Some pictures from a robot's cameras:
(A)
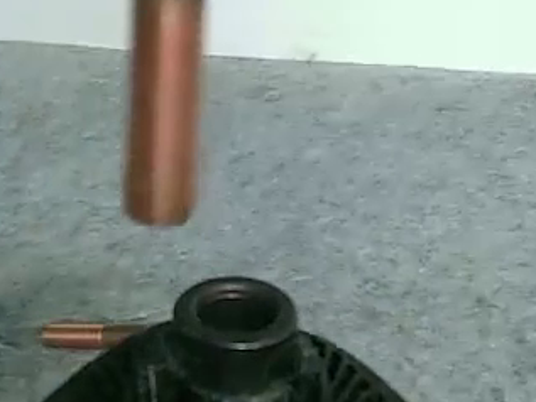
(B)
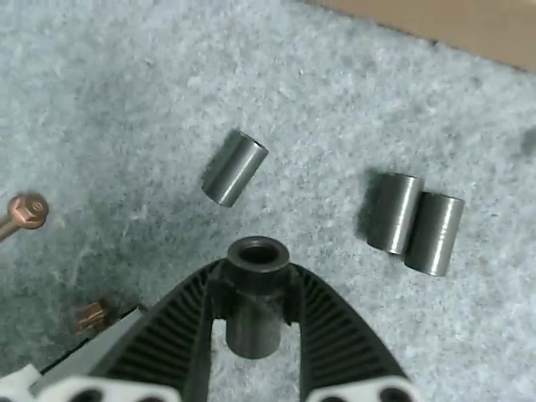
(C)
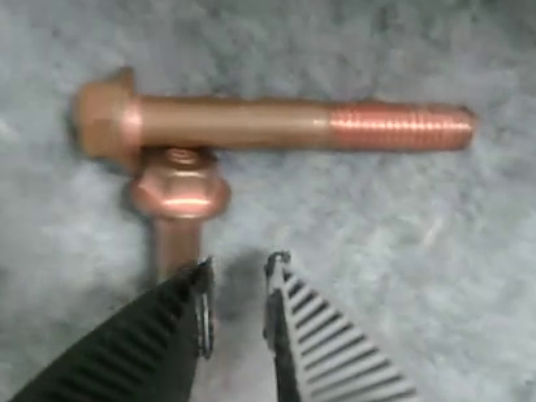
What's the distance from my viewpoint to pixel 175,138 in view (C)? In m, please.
~0.113 m
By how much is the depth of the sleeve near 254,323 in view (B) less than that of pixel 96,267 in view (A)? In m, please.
0.231 m
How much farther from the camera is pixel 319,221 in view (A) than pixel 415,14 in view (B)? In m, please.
0.199 m
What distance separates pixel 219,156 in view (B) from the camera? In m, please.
~0.193 m
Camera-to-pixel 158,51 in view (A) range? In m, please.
~0.090 m
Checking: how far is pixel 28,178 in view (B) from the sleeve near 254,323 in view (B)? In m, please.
~0.181 m
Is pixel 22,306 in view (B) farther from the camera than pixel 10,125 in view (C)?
yes
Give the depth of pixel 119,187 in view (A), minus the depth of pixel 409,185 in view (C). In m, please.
0.271 m
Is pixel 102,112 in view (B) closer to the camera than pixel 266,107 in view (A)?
yes
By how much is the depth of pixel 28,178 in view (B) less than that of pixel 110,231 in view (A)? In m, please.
0.144 m
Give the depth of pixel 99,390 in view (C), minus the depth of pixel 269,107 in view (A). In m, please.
-0.356 m
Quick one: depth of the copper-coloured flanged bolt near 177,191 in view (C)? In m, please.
~0.116 m
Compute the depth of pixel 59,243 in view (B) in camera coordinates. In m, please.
~0.214 m
